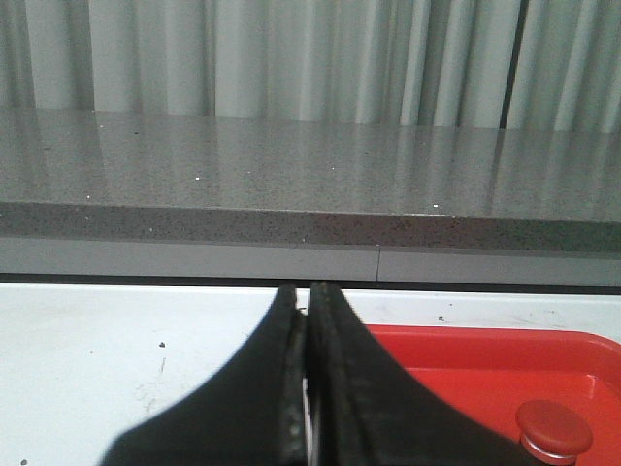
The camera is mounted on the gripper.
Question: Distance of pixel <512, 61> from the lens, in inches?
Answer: ~40.5 inches

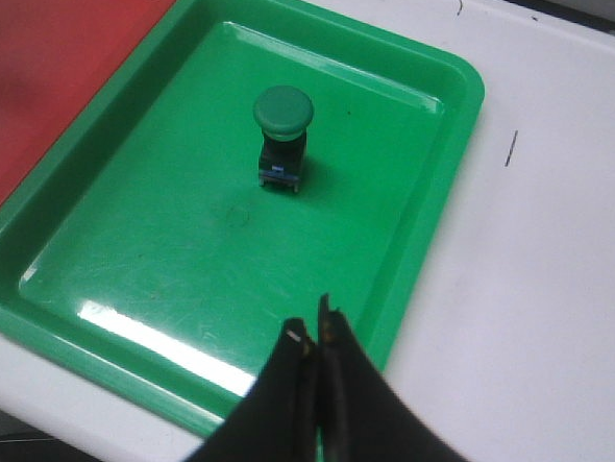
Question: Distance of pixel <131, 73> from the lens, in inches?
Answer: ~15.1 inches

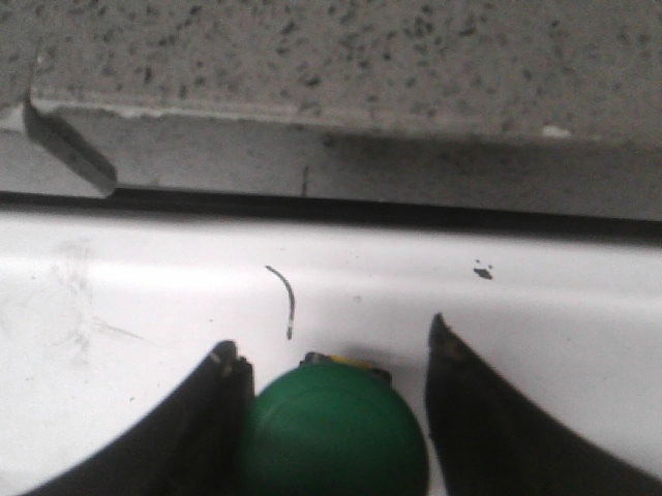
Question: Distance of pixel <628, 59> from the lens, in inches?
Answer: ~3.9 inches

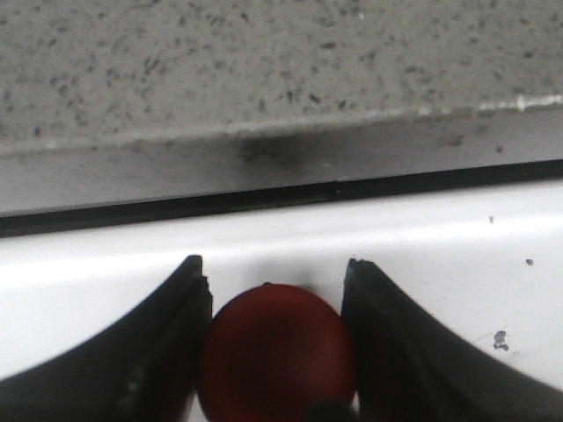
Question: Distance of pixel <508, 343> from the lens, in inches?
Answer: ~6.8 inches

